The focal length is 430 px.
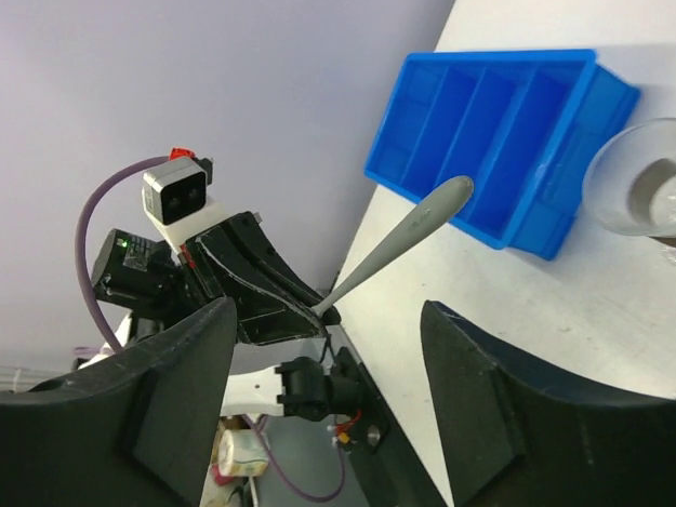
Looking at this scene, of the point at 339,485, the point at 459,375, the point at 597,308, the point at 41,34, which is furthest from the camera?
the point at 339,485

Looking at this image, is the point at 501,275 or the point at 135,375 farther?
the point at 501,275

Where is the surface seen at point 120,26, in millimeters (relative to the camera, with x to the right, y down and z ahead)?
(-329, -344, 636)

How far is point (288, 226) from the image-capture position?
2.859ft

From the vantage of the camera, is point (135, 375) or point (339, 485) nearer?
point (135, 375)

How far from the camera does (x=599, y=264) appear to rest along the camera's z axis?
0.42 m

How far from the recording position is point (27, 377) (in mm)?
813

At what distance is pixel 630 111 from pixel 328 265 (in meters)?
0.63

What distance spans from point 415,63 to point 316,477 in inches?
29.38

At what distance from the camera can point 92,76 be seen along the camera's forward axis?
653 millimetres

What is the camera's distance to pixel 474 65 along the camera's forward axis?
550 millimetres

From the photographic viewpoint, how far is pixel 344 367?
2.556 feet

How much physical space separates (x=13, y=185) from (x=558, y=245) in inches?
31.78

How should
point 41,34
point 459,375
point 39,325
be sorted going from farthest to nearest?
point 39,325
point 41,34
point 459,375

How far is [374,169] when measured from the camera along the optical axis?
2.306ft

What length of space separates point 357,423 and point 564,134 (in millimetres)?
535

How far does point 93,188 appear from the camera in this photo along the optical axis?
2.374ft

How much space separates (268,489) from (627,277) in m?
0.89

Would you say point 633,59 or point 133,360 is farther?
point 633,59

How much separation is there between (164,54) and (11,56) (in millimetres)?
211

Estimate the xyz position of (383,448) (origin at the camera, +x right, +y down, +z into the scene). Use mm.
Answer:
(69, 296, 643)

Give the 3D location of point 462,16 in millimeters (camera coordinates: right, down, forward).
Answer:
(205, -390, 696)

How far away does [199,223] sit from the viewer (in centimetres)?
34.5
